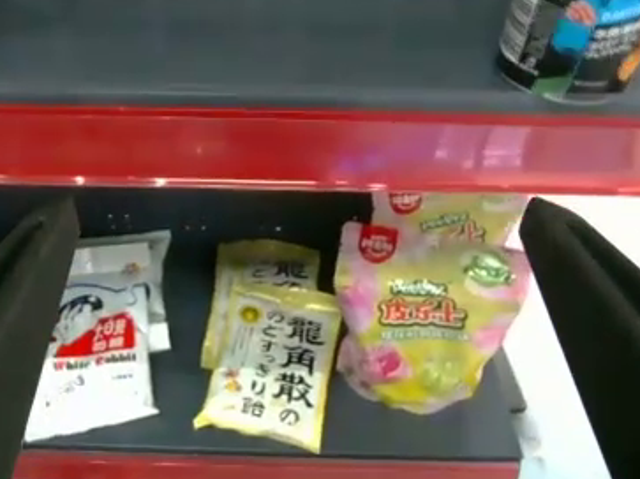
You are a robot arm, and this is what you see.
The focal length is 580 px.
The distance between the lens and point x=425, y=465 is 608mm.
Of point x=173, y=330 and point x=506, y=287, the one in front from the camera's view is point x=506, y=287.
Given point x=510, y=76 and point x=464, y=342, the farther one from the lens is point x=464, y=342.
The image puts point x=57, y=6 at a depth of 343mm.
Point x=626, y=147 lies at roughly 300mm from the camera.
